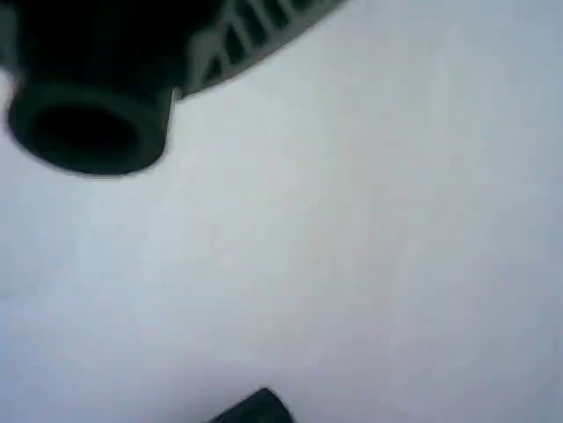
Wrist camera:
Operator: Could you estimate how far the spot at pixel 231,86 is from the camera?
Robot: About 23.5 centimetres.
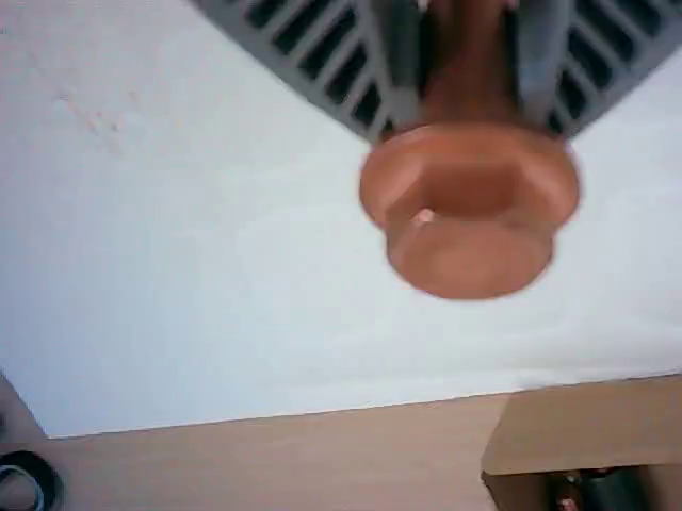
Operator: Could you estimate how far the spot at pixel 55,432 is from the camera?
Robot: About 21.9 centimetres.
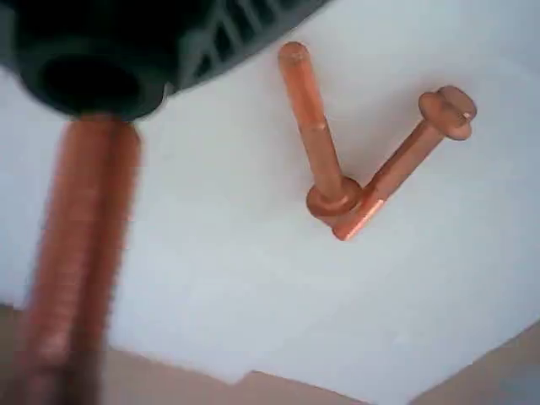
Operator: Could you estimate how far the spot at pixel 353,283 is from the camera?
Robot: About 21.9 centimetres.
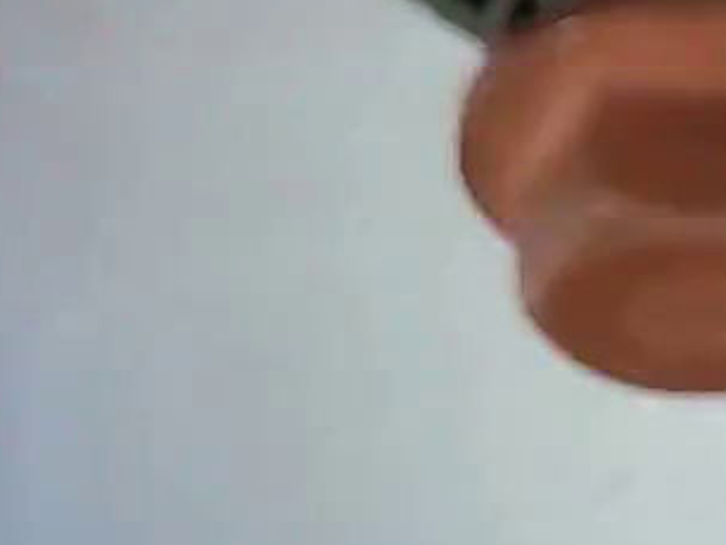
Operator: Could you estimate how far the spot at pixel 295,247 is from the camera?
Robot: About 23.9 centimetres.
